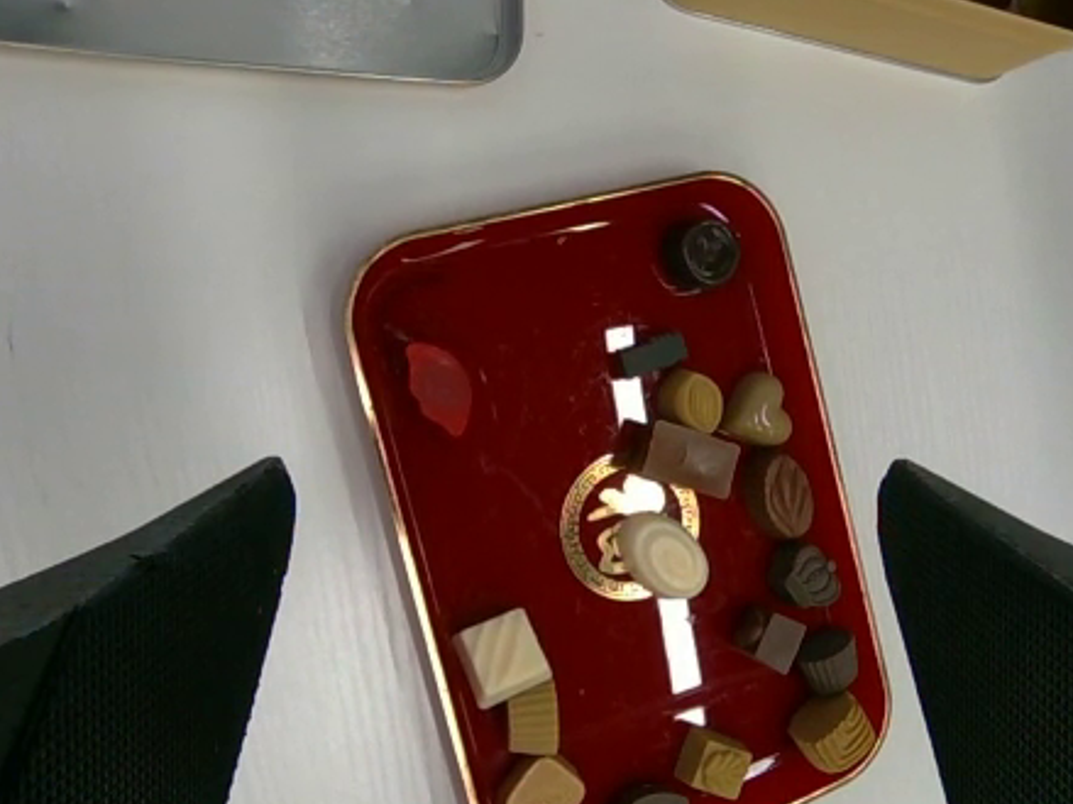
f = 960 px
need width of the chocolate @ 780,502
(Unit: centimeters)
2.5 cm
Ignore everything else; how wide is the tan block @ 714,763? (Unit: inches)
1.0 in
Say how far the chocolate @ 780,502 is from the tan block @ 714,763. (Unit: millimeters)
98 mm
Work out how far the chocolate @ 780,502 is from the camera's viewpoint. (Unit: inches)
14.3 in
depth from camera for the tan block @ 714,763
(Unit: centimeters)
34.9 cm
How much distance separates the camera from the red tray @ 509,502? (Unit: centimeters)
33.9 cm
